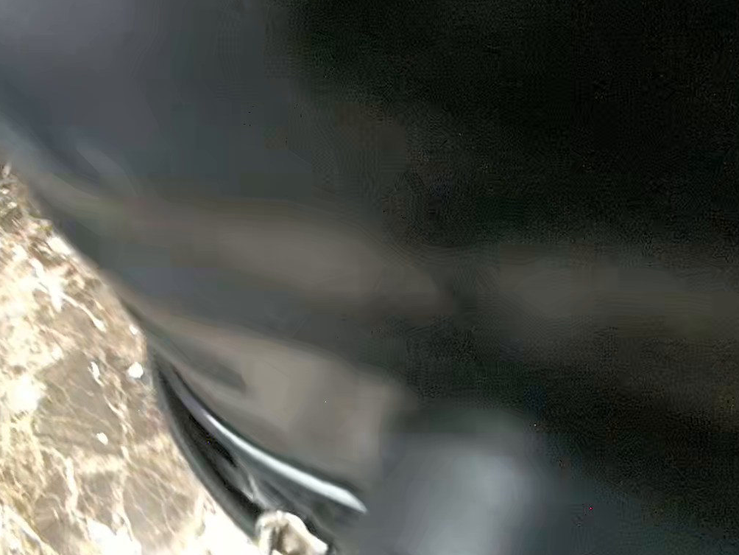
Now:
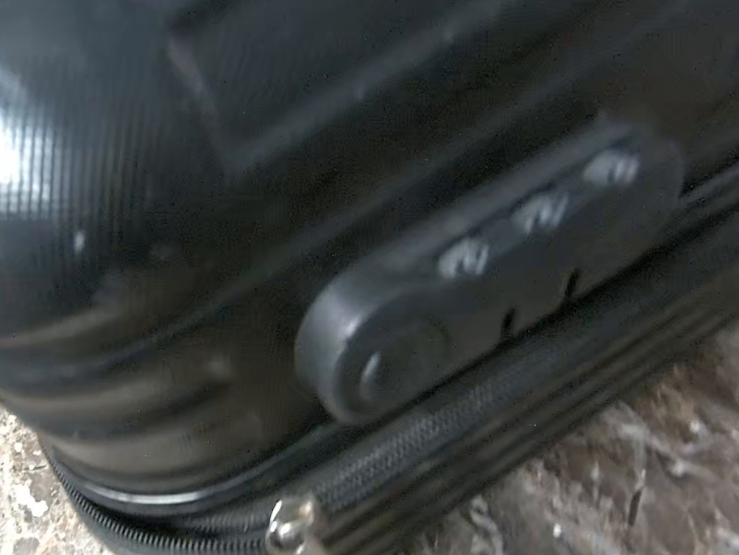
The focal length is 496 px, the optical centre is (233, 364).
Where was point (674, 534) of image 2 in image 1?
out of view
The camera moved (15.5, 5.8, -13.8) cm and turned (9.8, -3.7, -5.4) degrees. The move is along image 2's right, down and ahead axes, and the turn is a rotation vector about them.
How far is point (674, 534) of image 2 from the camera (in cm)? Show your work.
Match in image 1: out of view, so can't triangulate
Estimated depth ≈ 19.1 cm
